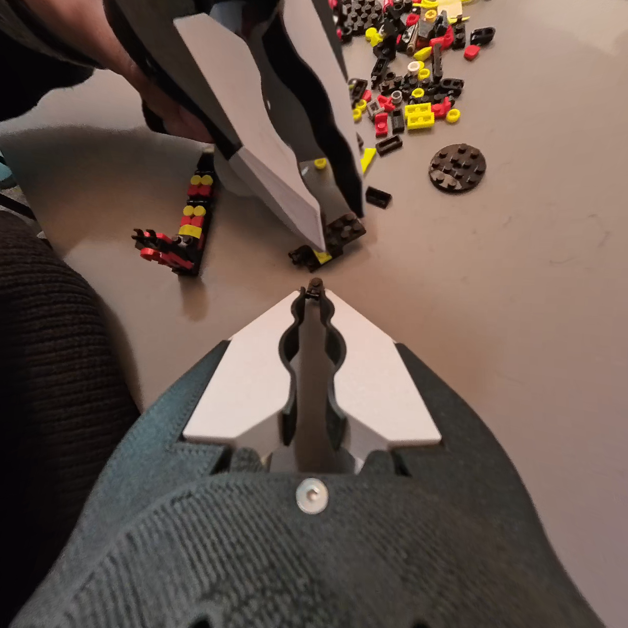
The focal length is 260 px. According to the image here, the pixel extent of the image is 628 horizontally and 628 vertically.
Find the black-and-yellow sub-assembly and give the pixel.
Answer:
(328, 239)

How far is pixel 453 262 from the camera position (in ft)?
0.503

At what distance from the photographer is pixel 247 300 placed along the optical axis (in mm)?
172

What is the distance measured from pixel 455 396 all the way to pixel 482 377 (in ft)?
0.263

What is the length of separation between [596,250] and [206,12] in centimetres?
21.1

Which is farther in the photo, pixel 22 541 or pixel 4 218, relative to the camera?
pixel 4 218

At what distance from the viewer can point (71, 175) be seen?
0.225 metres

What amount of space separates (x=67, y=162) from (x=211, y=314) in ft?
0.677

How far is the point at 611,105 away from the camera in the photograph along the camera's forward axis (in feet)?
0.511

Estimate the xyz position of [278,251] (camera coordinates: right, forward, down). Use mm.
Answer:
(-23, 175, -41)

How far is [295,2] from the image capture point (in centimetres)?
11.4

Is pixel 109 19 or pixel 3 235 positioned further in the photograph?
pixel 3 235

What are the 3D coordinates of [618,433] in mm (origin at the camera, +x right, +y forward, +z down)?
(141, 122, 56)

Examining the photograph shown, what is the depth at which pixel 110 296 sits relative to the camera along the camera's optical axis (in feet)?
0.628

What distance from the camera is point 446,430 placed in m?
0.066

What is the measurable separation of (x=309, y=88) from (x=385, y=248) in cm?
9.0

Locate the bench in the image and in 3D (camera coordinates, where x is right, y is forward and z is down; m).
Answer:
(476,305), at (0.090, 0.146, -0.004)

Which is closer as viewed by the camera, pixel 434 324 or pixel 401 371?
pixel 401 371

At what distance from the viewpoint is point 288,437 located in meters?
0.076
